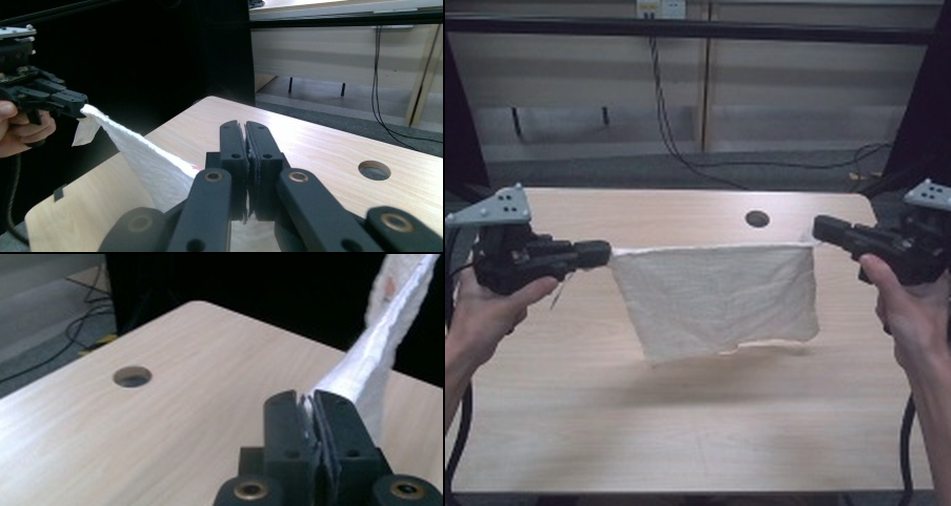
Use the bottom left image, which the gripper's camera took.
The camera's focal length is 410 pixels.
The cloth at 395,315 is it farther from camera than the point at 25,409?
no

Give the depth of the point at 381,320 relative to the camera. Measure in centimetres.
15.2 cm

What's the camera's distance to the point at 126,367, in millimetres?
574 mm

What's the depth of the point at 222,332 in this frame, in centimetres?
66.4 cm

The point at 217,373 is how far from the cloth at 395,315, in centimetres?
42.7 cm

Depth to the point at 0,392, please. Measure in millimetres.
1599 mm

